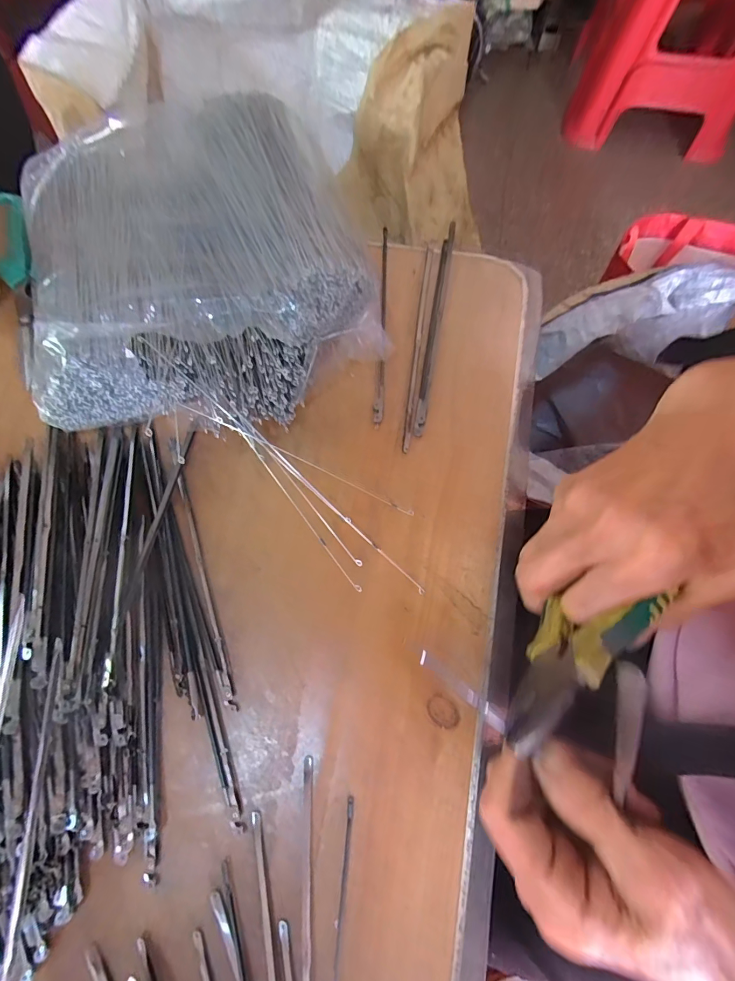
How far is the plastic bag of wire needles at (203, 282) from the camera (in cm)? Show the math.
Edge pixels: (29, 273), (374, 273)
Actual span ≈ 23.6 cm
Span in pixels = 374 - 29 = 345 px
Focal length ≈ 410 px
Distance = focal length × actual span / span in pixels = 410 × 23.6 / 345 = 28.0 cm
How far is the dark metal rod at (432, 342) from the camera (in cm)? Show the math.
Edge pixels: (451, 223), (417, 437)
Actual span ≈ 16.0 cm
Span in pixels = √((451 - 417)² + (437 - 223)²) = 217 px
Distance = focal length × actual span / span in pixels = 410 × 16.0 / 217 = 30.2 cm
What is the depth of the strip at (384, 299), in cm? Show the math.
Edge pixels: (387, 230), (378, 425)
Actual span ≈ 14.3 cm
Span in pixels = √((387 - 378)² + (425 - 230)²) = 195 px
Distance = focal length × actual span / span in pixels = 410 × 14.3 / 195 = 30.1 cm
